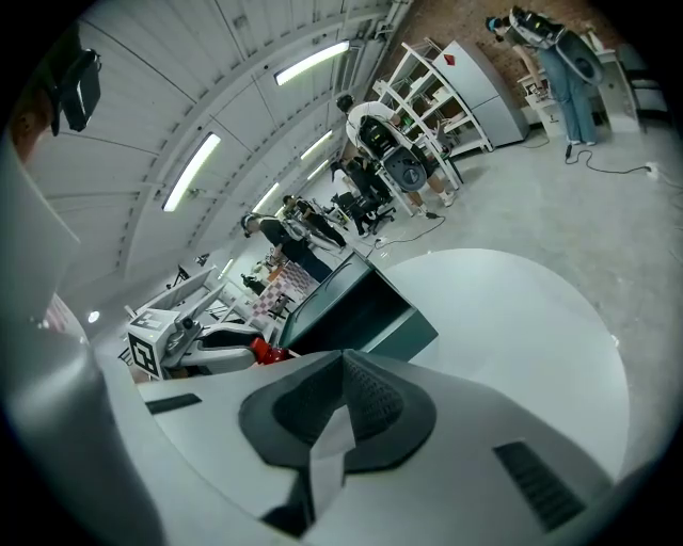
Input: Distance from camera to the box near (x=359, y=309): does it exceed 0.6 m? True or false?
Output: False
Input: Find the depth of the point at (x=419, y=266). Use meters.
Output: 0.28 m
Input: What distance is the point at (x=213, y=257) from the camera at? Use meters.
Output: 4.84 m
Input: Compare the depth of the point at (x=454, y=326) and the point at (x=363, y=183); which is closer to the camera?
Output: The point at (x=454, y=326)
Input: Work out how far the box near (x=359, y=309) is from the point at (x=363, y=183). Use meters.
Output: 2.56 m
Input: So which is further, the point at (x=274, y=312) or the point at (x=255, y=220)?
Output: The point at (x=274, y=312)
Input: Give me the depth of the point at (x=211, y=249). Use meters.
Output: 3.92 m
